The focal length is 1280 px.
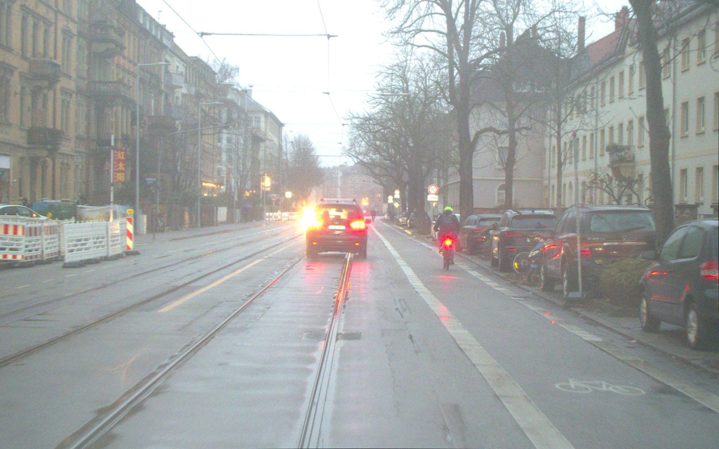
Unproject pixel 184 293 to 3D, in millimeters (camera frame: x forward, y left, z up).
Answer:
(22139, 2975, -1263)

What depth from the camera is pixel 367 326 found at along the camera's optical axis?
54.6ft

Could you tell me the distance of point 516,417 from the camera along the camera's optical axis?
9.66m

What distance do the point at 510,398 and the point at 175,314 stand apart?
26.8 ft

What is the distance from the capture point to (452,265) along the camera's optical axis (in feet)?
115

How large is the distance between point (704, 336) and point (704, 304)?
1.19 ft

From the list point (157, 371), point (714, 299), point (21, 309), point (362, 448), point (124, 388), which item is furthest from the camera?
point (21, 309)

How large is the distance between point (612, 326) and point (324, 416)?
1040 cm

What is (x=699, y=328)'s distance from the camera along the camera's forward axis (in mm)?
14815

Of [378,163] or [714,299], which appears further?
[378,163]

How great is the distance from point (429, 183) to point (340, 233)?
3773cm

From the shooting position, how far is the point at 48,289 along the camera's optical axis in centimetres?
3109

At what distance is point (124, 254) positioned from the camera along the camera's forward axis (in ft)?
121

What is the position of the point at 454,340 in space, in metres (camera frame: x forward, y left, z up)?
(15.59, -1.18, -1.46)

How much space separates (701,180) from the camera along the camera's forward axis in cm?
5689

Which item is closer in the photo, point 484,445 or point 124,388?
point 484,445

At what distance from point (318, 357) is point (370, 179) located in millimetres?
62498

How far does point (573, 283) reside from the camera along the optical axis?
23583 mm

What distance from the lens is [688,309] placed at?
47.7ft

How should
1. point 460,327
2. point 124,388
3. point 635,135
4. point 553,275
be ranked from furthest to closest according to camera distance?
point 635,135, point 553,275, point 460,327, point 124,388

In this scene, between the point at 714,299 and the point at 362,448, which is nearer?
the point at 362,448

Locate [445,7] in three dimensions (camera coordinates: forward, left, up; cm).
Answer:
(4947, -341, 816)

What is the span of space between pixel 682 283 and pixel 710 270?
13.7 inches
